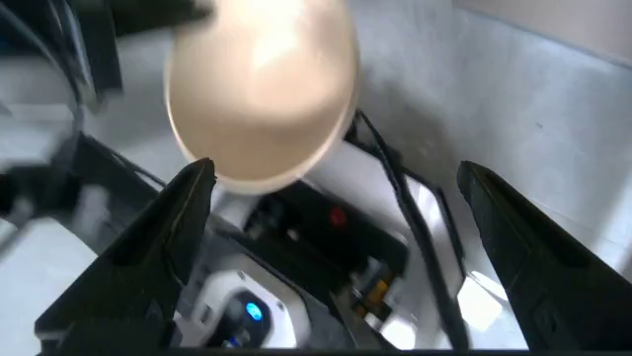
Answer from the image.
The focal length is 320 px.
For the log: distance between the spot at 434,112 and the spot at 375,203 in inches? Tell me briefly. The 3D distance between the spot at 434,112 and the spot at 375,203 comes to 11.1 inches.
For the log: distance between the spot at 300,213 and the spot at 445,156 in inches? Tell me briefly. The 3D distance between the spot at 300,213 and the spot at 445,156 comes to 13.2 inches.
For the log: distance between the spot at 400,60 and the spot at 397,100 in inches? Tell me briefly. The 3D distance between the spot at 400,60 and the spot at 397,100 comes to 3.3 inches.
